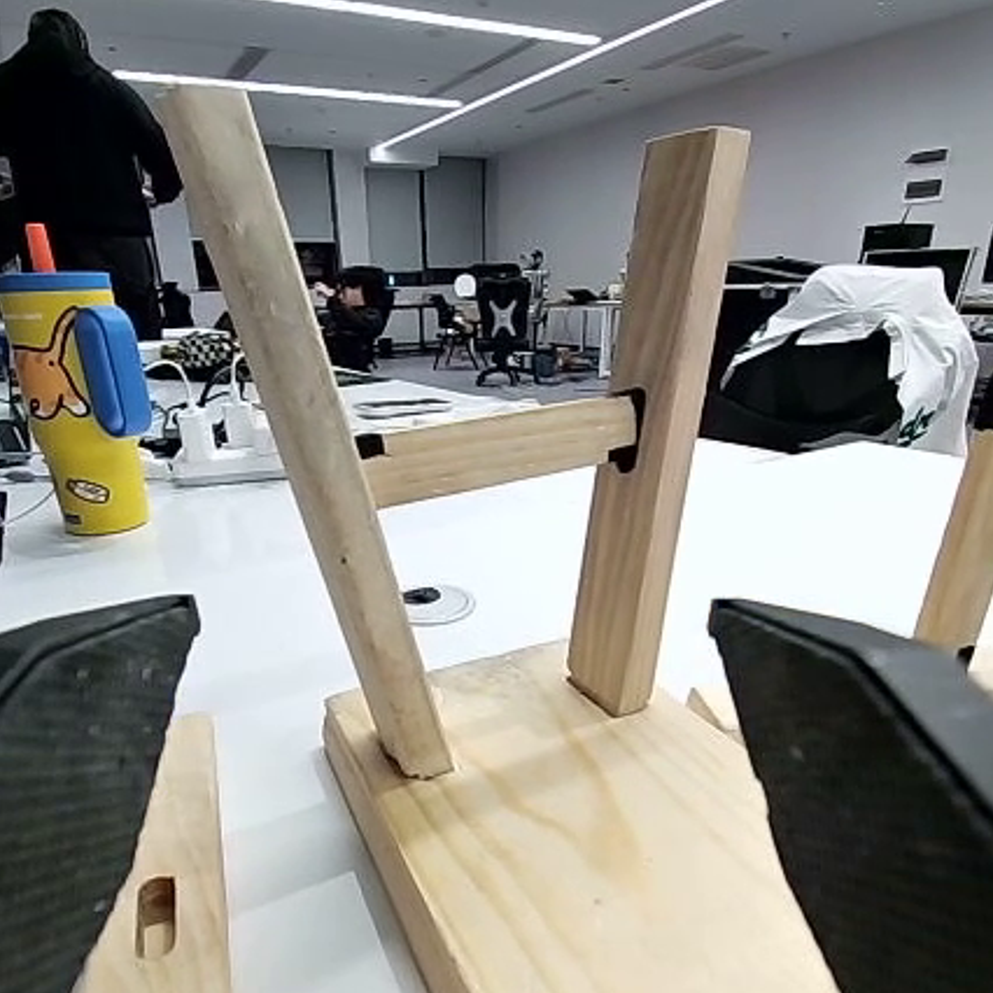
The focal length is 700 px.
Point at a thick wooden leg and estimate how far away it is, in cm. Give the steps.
Position in the image: (695, 171)
Edges: (599, 705), (701, 131)
Span in pixels = sqrt((701 - 599)^2 + (705 - 131)^2) = 583 px
Actual span ≈ 20.4 cm
Distance from the camera = focal length * actual span / span in pixels = 700 * 20.4 / 583 = 24.5 cm
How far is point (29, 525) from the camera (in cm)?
65.8
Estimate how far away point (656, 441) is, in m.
0.25
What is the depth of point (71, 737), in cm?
6.9
